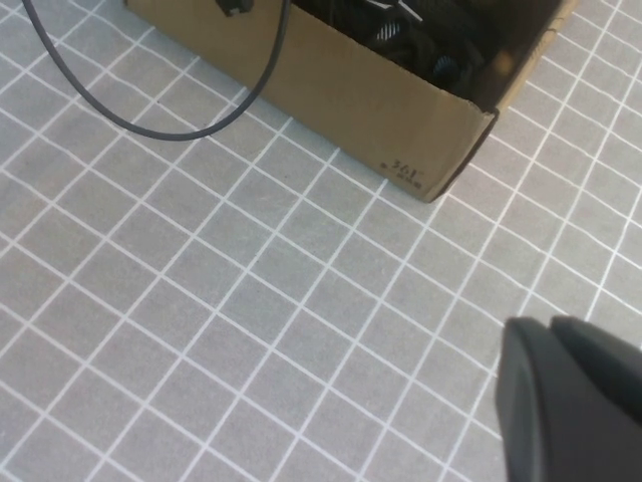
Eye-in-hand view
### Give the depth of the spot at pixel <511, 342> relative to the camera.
11.3 centimetres

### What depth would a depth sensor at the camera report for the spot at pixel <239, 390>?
41.0 centimetres

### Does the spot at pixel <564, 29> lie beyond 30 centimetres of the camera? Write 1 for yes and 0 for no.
1

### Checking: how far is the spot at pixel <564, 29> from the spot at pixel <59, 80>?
47.5 centimetres

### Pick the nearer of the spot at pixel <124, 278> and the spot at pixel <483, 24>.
the spot at pixel <124, 278>

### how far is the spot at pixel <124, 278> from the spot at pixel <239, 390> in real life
11.3 centimetres

